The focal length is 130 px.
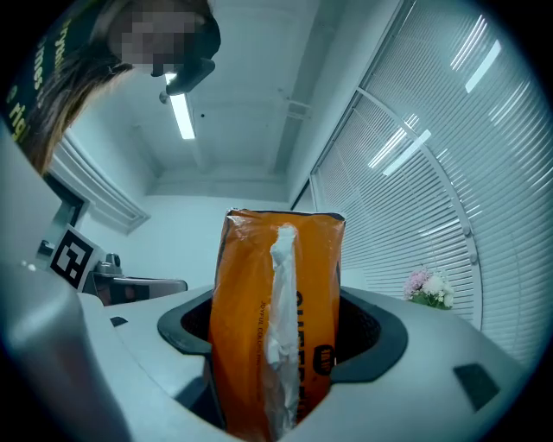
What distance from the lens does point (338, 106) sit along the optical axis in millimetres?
997

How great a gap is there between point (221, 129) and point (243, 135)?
0.42 m

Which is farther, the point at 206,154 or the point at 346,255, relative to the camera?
the point at 206,154

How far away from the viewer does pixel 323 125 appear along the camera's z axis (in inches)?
51.64

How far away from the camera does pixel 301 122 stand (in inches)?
79.48

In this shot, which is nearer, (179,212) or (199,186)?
(179,212)

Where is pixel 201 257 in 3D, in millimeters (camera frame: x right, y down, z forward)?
(-1242, 593, 1914)

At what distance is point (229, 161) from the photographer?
8.979 ft

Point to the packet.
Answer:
(277, 320)

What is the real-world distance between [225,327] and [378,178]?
97.2cm

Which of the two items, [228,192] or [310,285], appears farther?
[228,192]

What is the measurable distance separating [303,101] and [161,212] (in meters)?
3.23

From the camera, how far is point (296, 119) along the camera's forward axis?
1981mm

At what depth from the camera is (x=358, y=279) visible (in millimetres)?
525

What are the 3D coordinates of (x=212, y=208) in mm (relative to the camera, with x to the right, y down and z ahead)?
(-1208, -237, 2243)

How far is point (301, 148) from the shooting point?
201.8 centimetres

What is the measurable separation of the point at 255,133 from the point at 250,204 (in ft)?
4.50

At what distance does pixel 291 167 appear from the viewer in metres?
2.60
